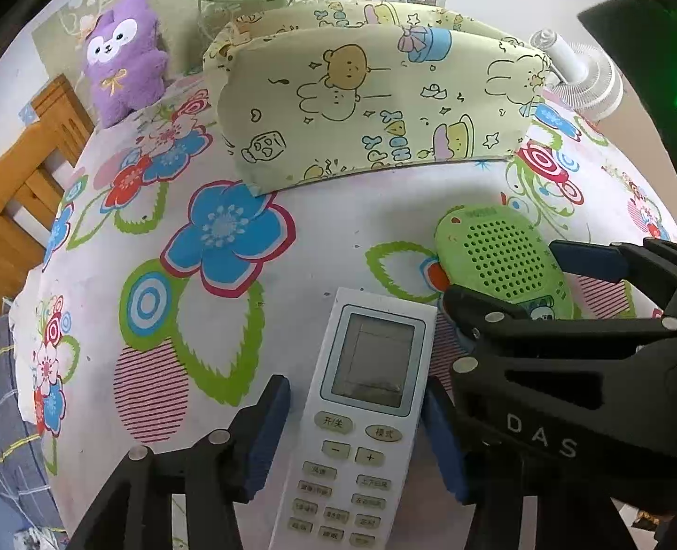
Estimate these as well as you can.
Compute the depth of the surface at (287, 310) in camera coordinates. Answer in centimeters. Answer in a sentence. In camera coordinates, the surface at (287, 310) has a depth of 13.9 cm.
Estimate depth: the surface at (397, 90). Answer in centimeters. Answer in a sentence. The estimated depth of the surface at (397, 90) from the camera is 12.3 cm.
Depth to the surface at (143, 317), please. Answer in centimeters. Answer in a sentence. Relative to the camera, the surface at (143, 317) sits at a depth of 14.2 cm.
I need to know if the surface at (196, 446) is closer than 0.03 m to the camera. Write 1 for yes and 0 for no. 0
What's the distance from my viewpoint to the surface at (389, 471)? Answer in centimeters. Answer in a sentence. The surface at (389, 471) has a depth from the camera of 8.4 cm.
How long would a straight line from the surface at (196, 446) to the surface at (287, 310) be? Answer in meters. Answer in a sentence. The real-world distance between the surface at (196, 446) and the surface at (287, 310) is approximately 0.082 m.
